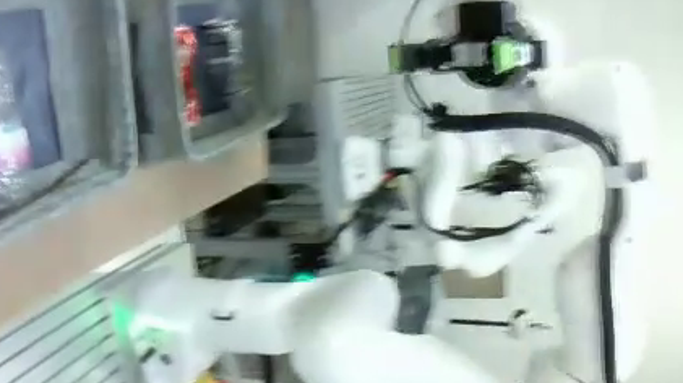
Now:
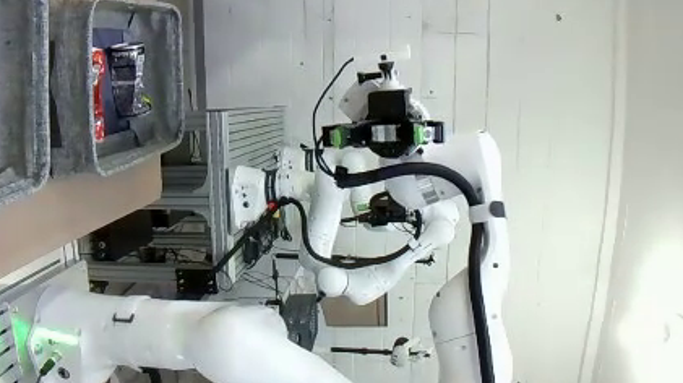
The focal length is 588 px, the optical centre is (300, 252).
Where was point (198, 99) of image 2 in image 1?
[310, 72]
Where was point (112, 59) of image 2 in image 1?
[203, 37]
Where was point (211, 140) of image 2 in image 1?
[320, 112]
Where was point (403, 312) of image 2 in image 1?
[524, 283]
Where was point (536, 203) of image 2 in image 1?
[656, 170]
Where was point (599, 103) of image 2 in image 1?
out of view
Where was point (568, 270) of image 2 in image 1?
out of view
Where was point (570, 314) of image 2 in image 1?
out of view
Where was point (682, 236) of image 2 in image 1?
out of view
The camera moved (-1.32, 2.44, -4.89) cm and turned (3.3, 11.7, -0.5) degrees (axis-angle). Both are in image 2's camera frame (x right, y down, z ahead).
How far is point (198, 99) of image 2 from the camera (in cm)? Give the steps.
In image 1: (310, 72)
Lens distortion: small
Without the rotation = (310, 72) rotated by (-3.3, -11.7, 0.5) degrees = (191, 105)
Disparity in x = 191 - 198 = -7 px, too small to triangulate
Depth ≈ 370.8 cm
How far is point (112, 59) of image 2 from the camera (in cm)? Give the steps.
In image 1: (203, 37)
Lens distortion: too large to triangulate
Depth ≈ 81.0 cm
